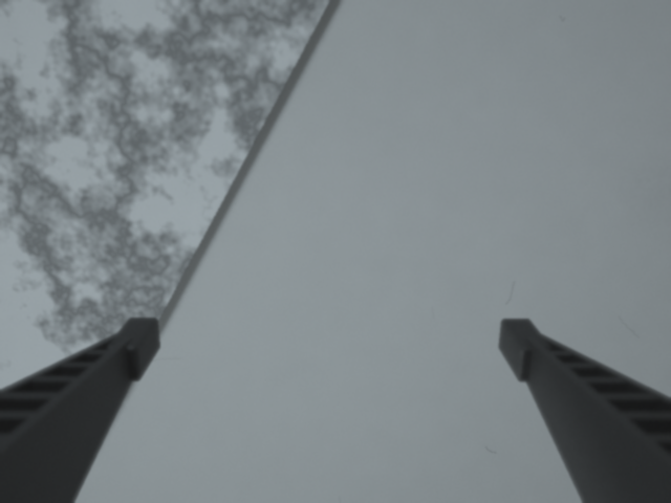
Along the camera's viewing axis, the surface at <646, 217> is 17.7cm out.
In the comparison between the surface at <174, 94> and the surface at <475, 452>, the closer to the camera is the surface at <174, 94>.
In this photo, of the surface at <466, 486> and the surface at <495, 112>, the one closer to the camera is the surface at <495, 112>.
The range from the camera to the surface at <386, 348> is 19.1cm.
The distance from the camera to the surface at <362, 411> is 19.8cm.
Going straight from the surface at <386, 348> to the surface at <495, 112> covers 8.2cm.
